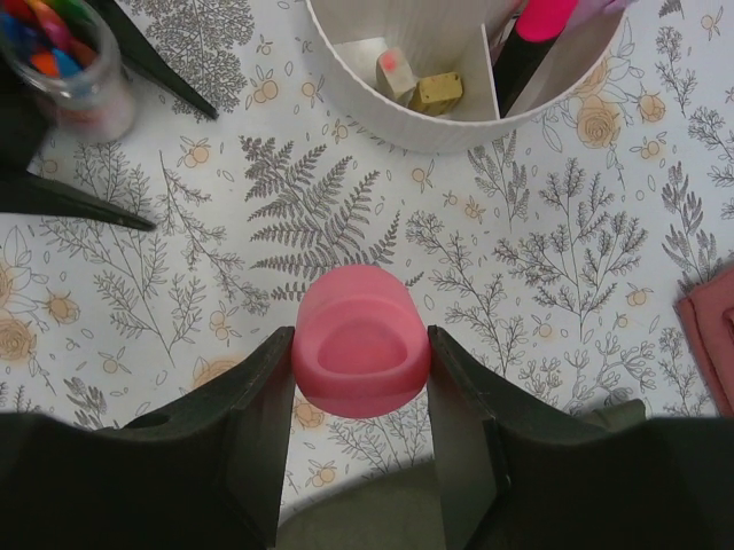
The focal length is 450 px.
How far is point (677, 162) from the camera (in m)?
0.300
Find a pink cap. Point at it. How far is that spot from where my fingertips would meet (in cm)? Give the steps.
Where the fingertips would meet: pixel (363, 338), depth ≈ 14.9 cm
Pink cap: pixel (360, 358), depth ≈ 12.7 cm
Ahead = object depth - fingertip depth = 12.7 - 14.9 = -2.2 cm
Right of the fingertips ≈ -0.1 cm
Down from the fingertips ≈ 0.3 cm
Distance = √(ahead² + right² + down²) = √((-2.2)² + (-0.1)² + 0.3²) = 2.2 cm
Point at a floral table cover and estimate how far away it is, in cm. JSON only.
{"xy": [552, 243], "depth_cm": 30.0}
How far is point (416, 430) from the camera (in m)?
0.306
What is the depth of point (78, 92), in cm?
21.7
